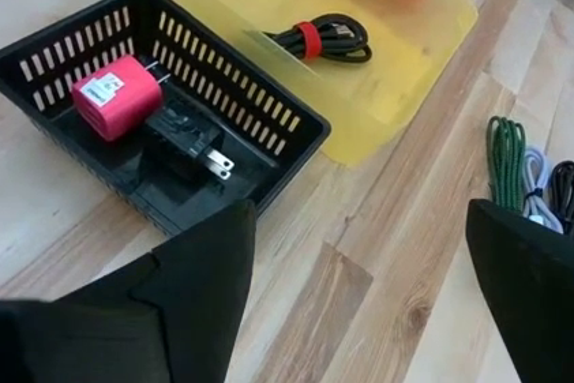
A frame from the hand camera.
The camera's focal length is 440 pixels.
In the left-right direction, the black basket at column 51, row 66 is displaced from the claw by 0.17 m left.
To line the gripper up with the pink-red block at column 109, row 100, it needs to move 0.13 m left.
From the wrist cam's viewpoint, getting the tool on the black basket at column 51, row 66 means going up.
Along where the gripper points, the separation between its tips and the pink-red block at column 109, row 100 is 0.15 m.
